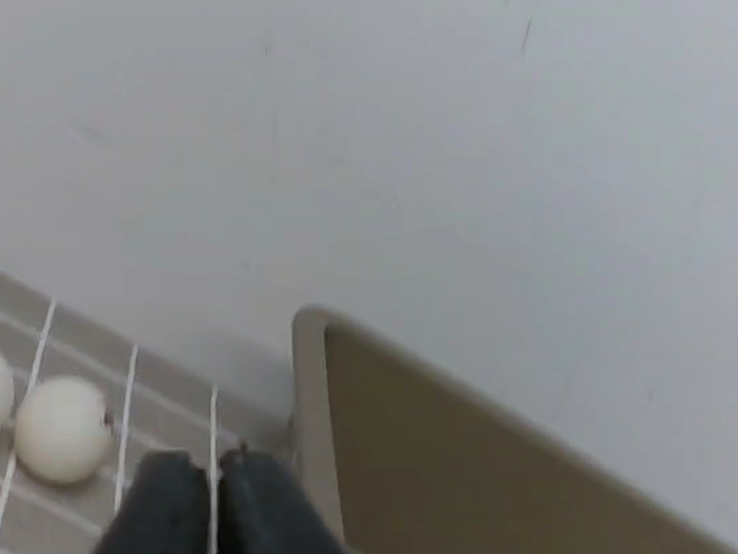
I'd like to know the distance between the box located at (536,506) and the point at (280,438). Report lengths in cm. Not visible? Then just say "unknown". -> 13.6
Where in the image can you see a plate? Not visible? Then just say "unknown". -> unknown
